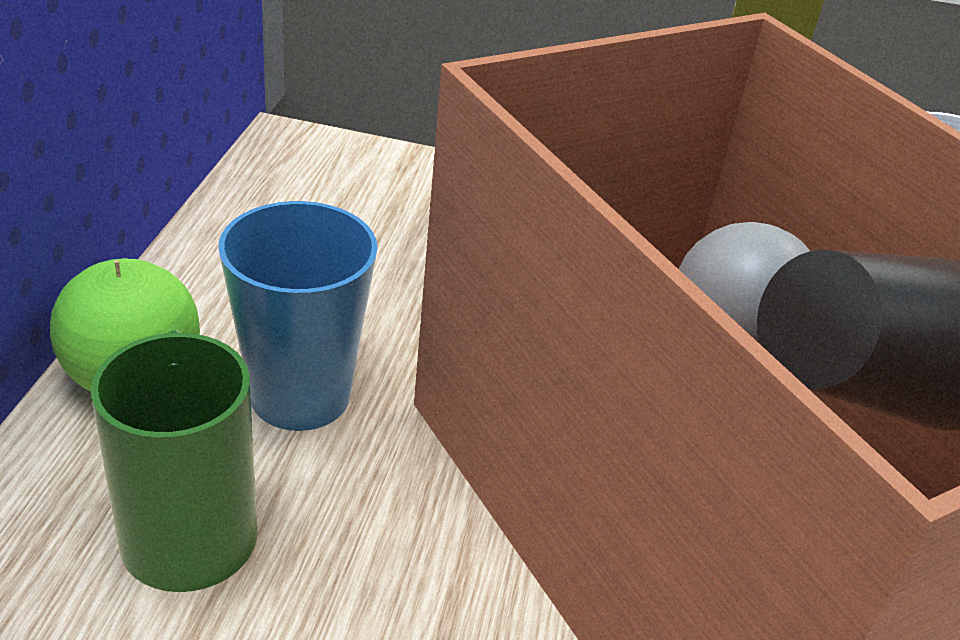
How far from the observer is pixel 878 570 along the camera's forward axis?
1.076 feet

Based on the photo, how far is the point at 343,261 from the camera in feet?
1.985

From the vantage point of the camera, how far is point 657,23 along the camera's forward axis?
10.594 feet

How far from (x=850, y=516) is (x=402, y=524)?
284 mm

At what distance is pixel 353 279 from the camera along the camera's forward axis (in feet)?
1.788

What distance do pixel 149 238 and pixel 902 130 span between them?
480mm

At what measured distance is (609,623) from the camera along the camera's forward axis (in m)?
0.489

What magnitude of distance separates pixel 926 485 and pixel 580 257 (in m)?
0.255

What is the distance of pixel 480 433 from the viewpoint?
563 mm

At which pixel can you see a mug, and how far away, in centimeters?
(182,474), 46.9 centimeters

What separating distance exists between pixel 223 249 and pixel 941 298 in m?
0.342

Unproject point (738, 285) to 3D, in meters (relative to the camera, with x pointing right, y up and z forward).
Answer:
(0.109, 0.014, 0.450)

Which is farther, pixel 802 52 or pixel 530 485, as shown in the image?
pixel 802 52

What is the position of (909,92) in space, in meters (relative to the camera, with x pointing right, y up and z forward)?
(1.215, 0.643, 3.028)

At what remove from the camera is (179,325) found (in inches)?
23.21

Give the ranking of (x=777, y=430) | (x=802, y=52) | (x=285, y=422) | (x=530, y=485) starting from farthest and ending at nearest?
(x=285, y=422)
(x=802, y=52)
(x=530, y=485)
(x=777, y=430)

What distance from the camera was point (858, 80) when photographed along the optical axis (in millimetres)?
533

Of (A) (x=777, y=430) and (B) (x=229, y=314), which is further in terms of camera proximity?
(B) (x=229, y=314)
